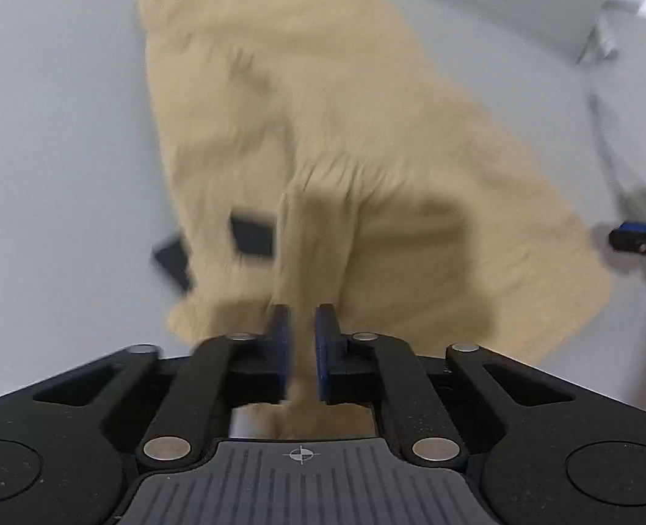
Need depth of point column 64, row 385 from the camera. approximately 75 millimetres
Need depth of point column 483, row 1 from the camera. approximately 483 millimetres
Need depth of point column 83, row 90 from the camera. approximately 220 millimetres
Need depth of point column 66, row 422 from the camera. approximately 62 millimetres
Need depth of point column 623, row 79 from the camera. approximately 504 millimetres
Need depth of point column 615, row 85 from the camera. approximately 506 millimetres
